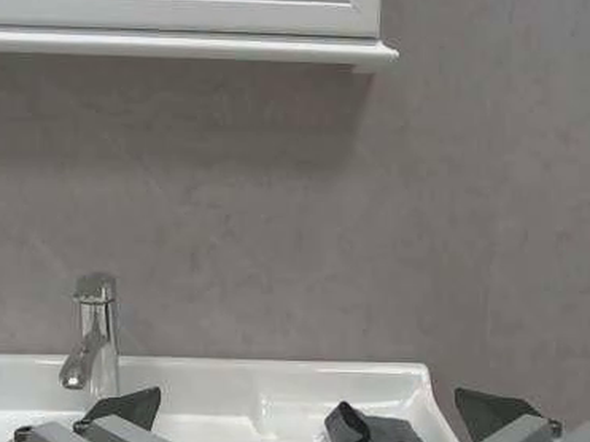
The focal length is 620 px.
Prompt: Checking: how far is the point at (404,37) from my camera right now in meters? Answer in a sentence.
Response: The point at (404,37) is at a depth of 0.754 m.

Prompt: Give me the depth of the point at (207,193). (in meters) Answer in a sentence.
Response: The depth of the point at (207,193) is 0.764 m.

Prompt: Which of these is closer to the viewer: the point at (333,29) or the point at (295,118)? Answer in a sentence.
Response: Of the point at (333,29) and the point at (295,118), the one in front from the camera's view is the point at (333,29).

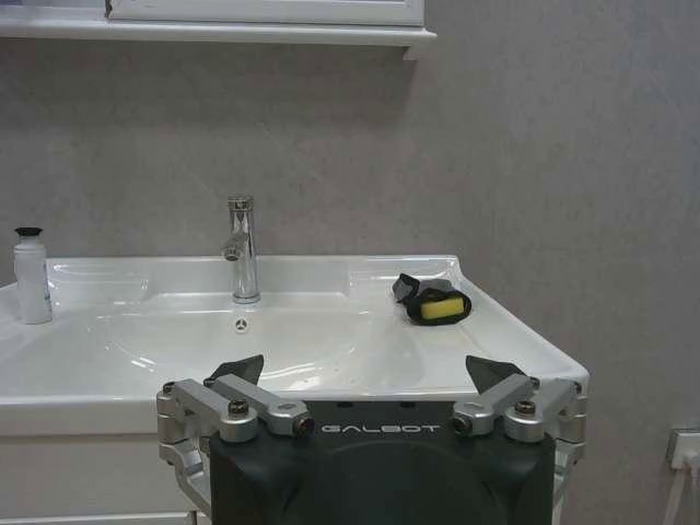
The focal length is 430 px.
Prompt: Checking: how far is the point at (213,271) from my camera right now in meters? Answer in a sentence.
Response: The point at (213,271) is at a depth of 0.807 m.

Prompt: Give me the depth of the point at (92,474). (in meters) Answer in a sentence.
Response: The depth of the point at (92,474) is 0.407 m.

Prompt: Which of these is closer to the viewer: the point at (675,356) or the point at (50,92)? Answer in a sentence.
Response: Of the point at (675,356) and the point at (50,92), the one in front from the camera's view is the point at (50,92).

